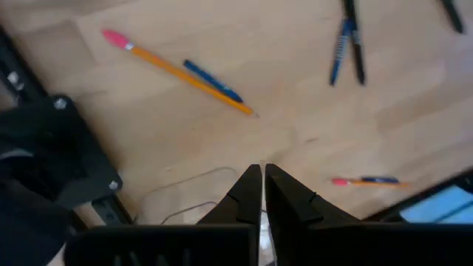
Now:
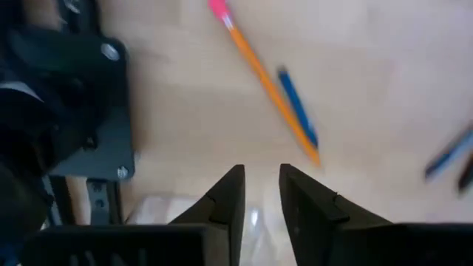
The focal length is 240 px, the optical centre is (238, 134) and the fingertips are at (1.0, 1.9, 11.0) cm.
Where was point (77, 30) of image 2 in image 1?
[31, 100]
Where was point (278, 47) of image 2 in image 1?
[175, 47]
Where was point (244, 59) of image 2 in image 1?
[156, 66]
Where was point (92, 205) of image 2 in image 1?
[105, 220]
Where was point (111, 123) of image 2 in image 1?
[89, 155]
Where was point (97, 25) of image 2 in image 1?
[43, 91]
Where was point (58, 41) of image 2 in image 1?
[22, 113]
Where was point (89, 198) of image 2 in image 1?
[100, 216]
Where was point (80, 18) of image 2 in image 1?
[28, 91]
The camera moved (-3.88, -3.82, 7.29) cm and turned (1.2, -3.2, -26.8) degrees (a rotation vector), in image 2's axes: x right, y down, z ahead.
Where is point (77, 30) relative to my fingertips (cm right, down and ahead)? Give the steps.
In image 1: (31, 100)
Lens distortion: small, but the point shifts too little to triangulate reliably
Depth by eye ≈ 16.9 cm
Right of the camera ≈ -11.5 cm
Down from the camera ≈ -7.5 cm
Offset = (right, down, depth) - fingertips = (-11.5, -7.5, 16.9) - (1.0, 1.9, 11.0) = (-12.5, -9.4, 5.9) cm
Between the fingers? no
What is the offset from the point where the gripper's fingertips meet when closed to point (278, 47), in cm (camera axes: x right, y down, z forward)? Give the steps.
In image 1: (175, 47)
Lens distortion: small
Corrected for the turn = (175, 47) rotated by (-1.2, 3.2, 26.8) degrees = (233, 38)
Disparity in x = 233 - 278 = -45 px
Pixels from centre = 233 - 238 = -5 px
Depth = (focal length · move right - pixels from centre · move ahead) / disparity = (240 · (-3.88) - (-5) · 7.29) / (-45) = (-931.2 - (-36.45)) / (-45) = -894.75 / (-45) = 19.9 cm
Right of the camera = (x - centre x) · depth / focal length = (278 - 238) · 19.9 / 240 = 3.3 cm
Down from the camera = (y - centre y) · depth / focal length = (47 - 134) · 19.9 / 240 = -7.2 cm
Offset = (right, down, depth) - fingertips = (3.3, -7.2, 19.9) - (1.0, 1.9, 11.0) = (2.3, -9.1, 8.9) cm
Between the fingers? no
